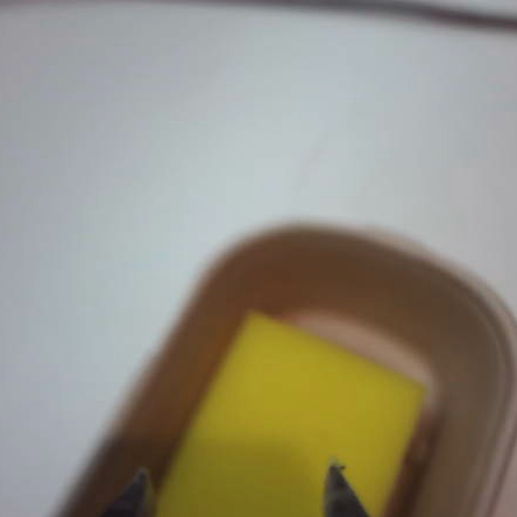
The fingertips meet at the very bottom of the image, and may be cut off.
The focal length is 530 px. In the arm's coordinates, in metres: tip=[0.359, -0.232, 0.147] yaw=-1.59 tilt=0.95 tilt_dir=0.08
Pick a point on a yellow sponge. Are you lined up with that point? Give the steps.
Yellow sponge: pixel (294, 404)
Going straight down, the gripper lands at: (291, 508)
Error right in the picture: about 0.000 m
Error up in the picture: about 0.032 m
Picture right, in the arm's axes = (cos(yaw), sin(yaw)) = (cos(-1.59), sin(-1.59)) = (-0.019, -1.000)
Picture up, in the arm's axes = (-sin(yaw), cos(yaw)) = (1.000, -0.019)
Move = error right * picture right + error up * picture up = 0.000 * (-0.019, -1.000) + 0.032 * (1.000, -0.019) = (0.032, -0.001) m
Target = tip + move = (0.359, -0.232) + (0.032, -0.001) = (0.391, -0.233) m
Length of the move = sqrt(0.032^2 + (-0.001)^2) = 0.032 m
Lined up (within 0.02 m)? 0.032 >= 0.02, so no
